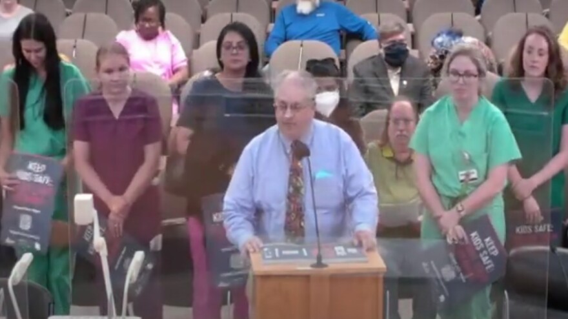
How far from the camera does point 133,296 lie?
3320mm

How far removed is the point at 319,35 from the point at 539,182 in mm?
2869

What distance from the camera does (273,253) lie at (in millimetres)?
2625

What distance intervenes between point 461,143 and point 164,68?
2.69 meters

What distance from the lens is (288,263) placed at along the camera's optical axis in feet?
8.32

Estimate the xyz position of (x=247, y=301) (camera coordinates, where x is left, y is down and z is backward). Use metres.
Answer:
(0.11, 0.42, -2.88)

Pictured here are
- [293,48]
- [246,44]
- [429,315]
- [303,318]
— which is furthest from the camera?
[293,48]

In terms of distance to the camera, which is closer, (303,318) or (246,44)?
(303,318)

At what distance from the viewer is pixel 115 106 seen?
341cm

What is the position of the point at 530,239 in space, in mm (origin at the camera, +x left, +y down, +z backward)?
(-855, 279, -3371)

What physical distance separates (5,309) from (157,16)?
3.16 meters

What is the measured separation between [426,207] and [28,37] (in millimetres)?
1631

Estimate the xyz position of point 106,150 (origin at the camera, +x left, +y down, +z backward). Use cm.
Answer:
(63, -3, -342)

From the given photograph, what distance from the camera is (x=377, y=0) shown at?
6902 millimetres

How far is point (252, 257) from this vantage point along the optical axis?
8.76ft

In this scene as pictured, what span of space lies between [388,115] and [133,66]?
2118mm

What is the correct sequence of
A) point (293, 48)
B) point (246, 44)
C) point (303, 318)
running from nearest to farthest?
point (303, 318)
point (246, 44)
point (293, 48)

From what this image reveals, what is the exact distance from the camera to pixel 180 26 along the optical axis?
6.40 meters

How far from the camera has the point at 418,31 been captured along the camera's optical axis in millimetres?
6516

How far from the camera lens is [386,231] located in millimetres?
3354

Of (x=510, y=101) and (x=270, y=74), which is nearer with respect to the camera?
(x=510, y=101)

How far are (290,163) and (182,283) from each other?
2.35ft

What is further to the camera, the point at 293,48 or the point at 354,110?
the point at 293,48
